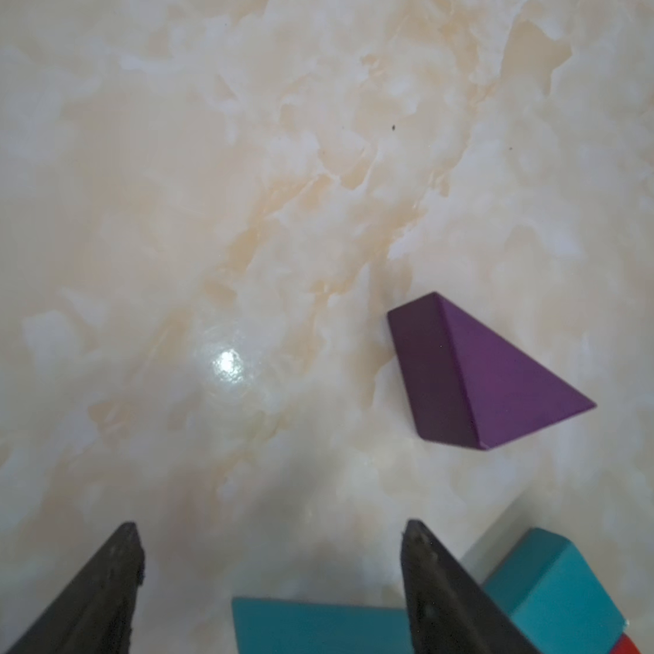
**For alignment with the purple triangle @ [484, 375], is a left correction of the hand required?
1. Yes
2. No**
2. No

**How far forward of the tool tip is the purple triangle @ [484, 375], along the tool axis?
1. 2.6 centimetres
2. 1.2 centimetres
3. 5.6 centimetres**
1. 2.6 centimetres

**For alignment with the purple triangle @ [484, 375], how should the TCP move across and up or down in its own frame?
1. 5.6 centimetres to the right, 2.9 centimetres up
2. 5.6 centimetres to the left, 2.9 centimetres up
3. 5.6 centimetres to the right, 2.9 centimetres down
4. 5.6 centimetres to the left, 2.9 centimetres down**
1. 5.6 centimetres to the right, 2.9 centimetres up

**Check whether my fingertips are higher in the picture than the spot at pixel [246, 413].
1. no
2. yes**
1. no

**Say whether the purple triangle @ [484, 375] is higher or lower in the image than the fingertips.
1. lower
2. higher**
2. higher

